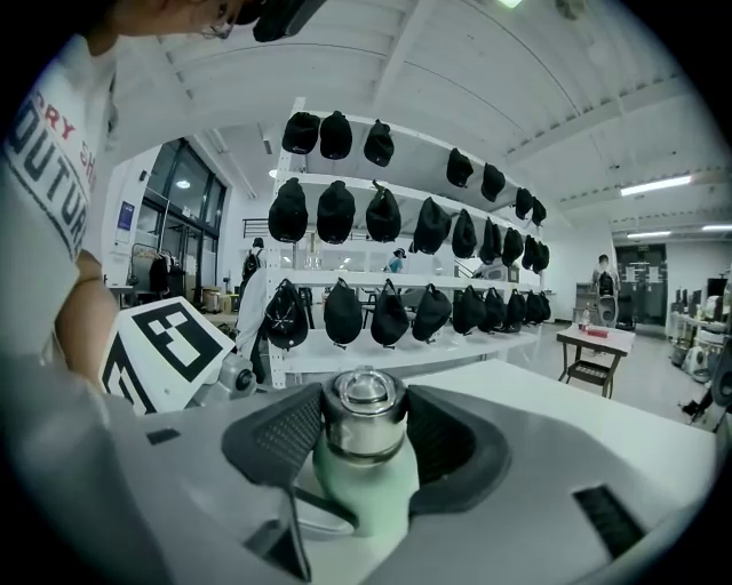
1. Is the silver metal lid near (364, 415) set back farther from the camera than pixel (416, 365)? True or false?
false
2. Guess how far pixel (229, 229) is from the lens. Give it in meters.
4.621m
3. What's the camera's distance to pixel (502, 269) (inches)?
47.8in
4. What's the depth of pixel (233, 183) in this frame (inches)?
167.6in
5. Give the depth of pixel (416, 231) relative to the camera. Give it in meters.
0.741m
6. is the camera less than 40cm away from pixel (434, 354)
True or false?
false
